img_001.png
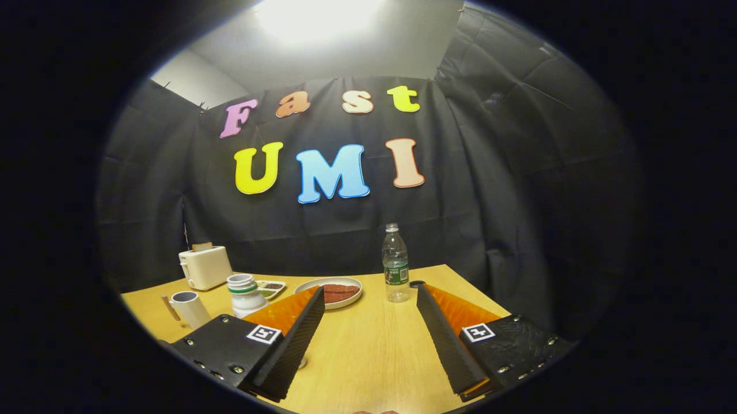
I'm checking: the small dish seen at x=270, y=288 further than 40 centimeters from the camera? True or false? True.
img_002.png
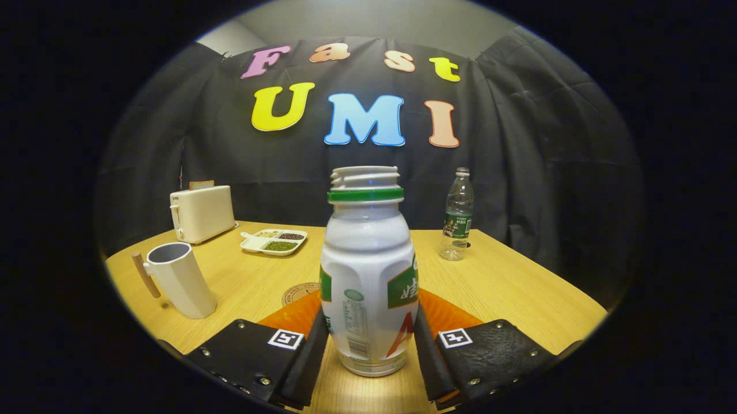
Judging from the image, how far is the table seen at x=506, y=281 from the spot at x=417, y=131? 76.2 centimeters.
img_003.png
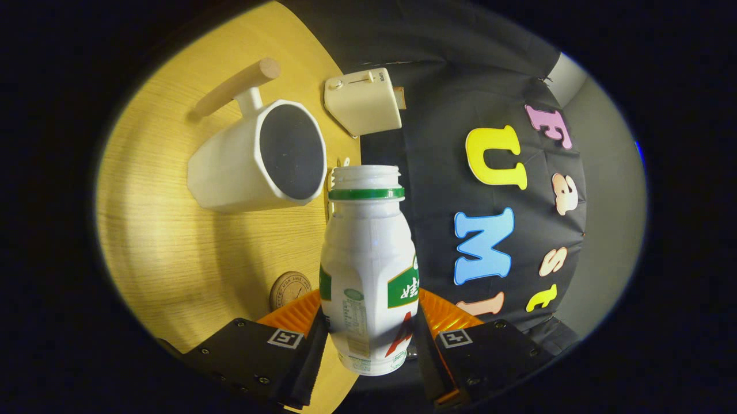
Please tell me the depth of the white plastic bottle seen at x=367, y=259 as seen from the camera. 8.3 centimeters.
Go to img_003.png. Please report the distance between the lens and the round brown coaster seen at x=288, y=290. 20.7 centimeters.
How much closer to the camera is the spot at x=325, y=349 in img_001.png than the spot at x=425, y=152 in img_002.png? 54.0 centimeters.
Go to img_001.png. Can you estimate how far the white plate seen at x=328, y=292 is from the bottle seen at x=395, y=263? 23.5 centimeters.
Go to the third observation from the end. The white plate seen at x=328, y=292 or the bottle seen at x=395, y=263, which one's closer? The bottle.
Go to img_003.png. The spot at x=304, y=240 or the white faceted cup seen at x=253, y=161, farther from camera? The spot at x=304, y=240.
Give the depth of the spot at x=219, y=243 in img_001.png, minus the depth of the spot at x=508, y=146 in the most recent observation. 15.4 centimeters.
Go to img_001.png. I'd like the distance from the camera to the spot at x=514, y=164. 60.4 centimeters.
